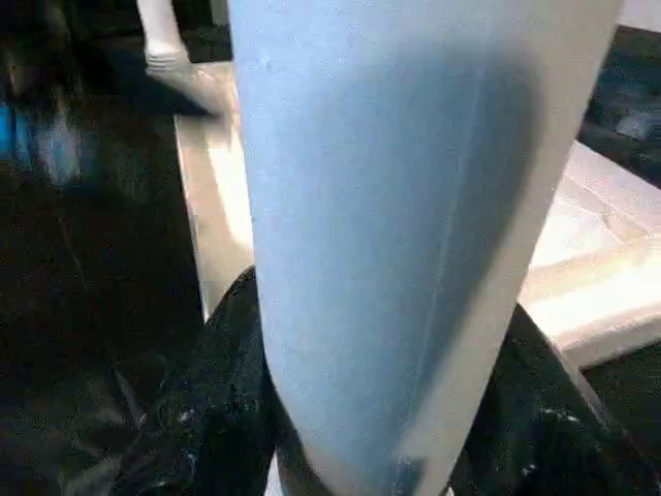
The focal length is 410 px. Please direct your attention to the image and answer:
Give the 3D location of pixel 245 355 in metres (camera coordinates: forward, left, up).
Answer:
(0.068, 0.014, -0.017)

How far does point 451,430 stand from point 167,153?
37.0 centimetres

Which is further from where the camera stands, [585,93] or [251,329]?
[251,329]

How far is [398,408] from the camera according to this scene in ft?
0.20

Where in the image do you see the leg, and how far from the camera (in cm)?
(382, 207), 4.6 cm

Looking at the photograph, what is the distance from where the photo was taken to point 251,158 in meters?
0.05

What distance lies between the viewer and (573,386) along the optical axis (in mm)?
65

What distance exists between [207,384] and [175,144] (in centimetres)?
36.9

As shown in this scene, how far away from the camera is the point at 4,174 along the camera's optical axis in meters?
0.34

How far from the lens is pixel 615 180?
359 mm

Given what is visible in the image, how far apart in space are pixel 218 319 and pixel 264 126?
0.04 meters

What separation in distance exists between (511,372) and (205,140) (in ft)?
1.19

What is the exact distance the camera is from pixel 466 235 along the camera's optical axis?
4.9cm

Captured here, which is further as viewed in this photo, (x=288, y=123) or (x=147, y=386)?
(x=147, y=386)

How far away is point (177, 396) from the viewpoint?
6.1 centimetres

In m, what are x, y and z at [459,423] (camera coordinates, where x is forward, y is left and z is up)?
(0.070, -0.022, -0.029)

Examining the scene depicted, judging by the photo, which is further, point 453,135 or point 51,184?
point 51,184

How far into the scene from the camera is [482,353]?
0.06 metres
